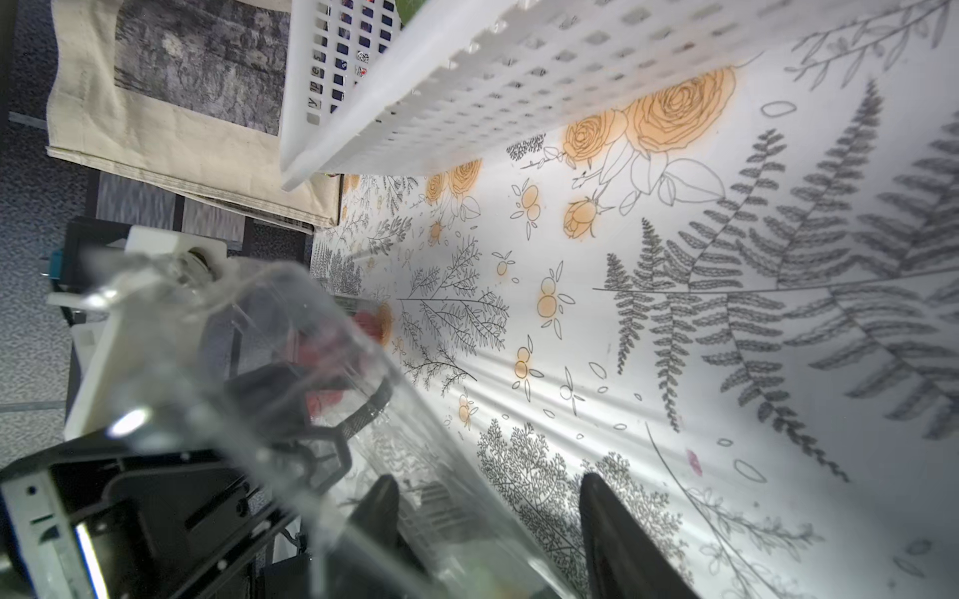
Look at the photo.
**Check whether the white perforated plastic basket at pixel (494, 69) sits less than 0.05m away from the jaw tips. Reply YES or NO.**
NO.

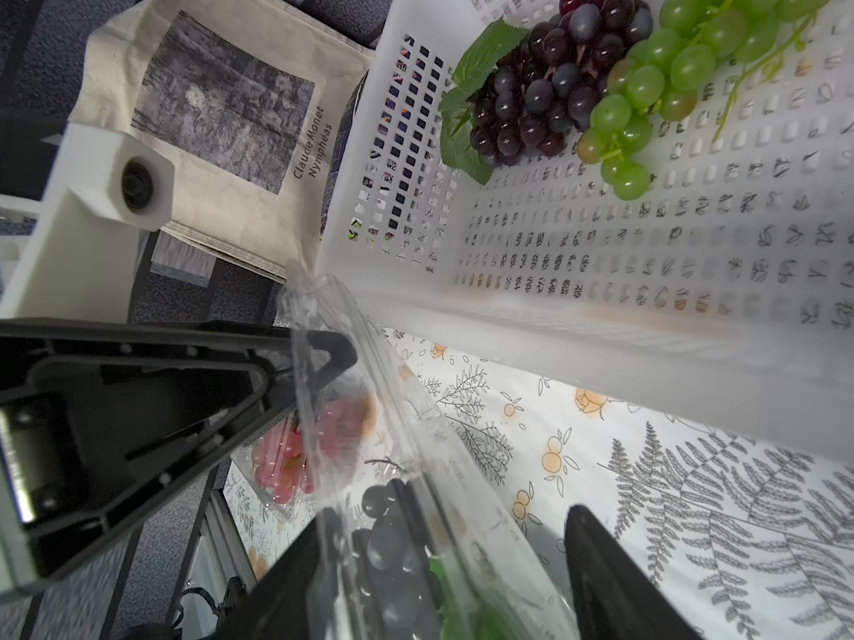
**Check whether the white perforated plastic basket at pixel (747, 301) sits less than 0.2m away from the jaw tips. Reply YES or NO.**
YES.

